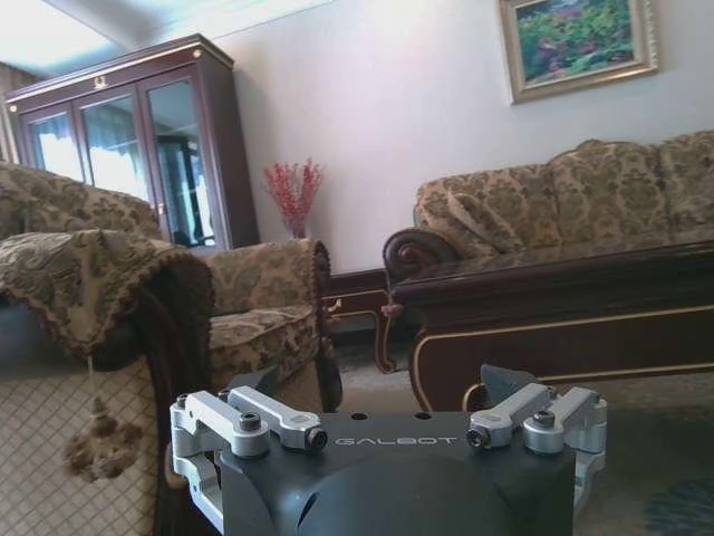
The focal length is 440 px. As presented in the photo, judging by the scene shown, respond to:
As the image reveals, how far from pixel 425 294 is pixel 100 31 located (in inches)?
124.60

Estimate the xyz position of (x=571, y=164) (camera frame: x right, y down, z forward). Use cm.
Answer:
(115.0, -59.0, 233.8)

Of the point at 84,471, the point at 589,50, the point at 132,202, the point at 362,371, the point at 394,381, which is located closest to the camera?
the point at 84,471

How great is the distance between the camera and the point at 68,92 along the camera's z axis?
2.85 meters

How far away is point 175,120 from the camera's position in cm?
274.5

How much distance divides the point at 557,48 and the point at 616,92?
1.382 ft

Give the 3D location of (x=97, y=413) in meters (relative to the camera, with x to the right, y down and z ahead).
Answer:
(-0.354, 0.189, 0.595)

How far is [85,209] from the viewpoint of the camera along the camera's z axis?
1.37 meters

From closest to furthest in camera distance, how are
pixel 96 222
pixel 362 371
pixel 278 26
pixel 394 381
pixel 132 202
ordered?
pixel 96 222 < pixel 132 202 < pixel 394 381 < pixel 362 371 < pixel 278 26

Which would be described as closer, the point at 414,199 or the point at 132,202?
the point at 132,202

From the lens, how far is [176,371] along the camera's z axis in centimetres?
76.9

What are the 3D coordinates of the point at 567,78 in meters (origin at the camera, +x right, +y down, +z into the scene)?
(1.226, -1.144, 2.537)

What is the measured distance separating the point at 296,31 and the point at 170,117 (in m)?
1.01

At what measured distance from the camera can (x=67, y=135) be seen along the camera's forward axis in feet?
9.61

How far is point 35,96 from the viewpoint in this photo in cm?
290.3

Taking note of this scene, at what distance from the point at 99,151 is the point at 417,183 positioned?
2101 millimetres

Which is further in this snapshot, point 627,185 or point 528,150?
point 528,150

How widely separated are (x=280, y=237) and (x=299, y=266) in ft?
5.06

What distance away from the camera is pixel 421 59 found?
2.73 metres

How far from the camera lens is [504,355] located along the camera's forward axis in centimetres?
75.4

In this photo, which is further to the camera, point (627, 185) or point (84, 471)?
point (627, 185)

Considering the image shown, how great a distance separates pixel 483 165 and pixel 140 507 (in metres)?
2.50

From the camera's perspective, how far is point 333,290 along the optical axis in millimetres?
2126
